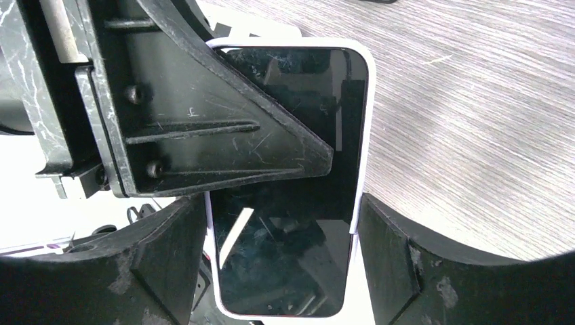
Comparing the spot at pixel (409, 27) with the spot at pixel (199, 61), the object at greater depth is the spot at pixel (409, 27).
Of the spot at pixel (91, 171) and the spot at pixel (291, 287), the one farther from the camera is the spot at pixel (291, 287).
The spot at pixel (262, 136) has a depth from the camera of 11.1 cm.
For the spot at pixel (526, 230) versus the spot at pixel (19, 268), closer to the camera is the spot at pixel (19, 268).
